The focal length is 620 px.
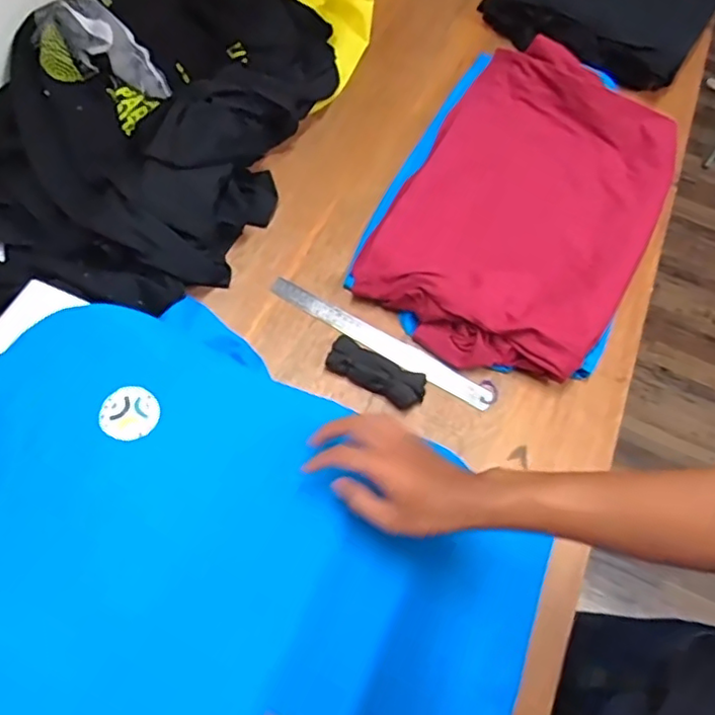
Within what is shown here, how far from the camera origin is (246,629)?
0.683 meters

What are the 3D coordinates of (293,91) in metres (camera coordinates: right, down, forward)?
(-0.093, -0.386, 0.897)

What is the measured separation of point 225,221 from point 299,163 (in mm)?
198

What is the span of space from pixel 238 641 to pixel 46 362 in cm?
35.9

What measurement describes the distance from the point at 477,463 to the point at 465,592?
0.482ft

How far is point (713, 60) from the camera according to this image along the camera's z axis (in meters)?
2.276

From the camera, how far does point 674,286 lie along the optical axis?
73.24 inches

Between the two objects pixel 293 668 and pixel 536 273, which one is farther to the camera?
pixel 536 273

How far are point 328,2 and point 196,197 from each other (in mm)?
469

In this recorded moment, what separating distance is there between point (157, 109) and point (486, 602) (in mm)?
752

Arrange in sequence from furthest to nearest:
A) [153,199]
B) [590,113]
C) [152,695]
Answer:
[590,113] > [153,199] > [152,695]

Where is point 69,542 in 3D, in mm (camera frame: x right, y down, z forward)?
(-296, 190, 657)

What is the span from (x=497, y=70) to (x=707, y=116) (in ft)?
5.075

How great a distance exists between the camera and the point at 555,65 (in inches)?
37.28

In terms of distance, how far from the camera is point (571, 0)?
1060 millimetres

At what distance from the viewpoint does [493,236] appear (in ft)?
2.755

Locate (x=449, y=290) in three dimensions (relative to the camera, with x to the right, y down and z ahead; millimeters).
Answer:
(115, -84, 770)

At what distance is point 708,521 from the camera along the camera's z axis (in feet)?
1.478

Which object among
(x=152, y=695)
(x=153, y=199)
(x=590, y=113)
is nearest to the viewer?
(x=152, y=695)

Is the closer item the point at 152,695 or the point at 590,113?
the point at 152,695

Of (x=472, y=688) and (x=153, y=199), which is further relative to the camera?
(x=153, y=199)

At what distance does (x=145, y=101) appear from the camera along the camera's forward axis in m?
0.843

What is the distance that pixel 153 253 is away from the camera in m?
0.757
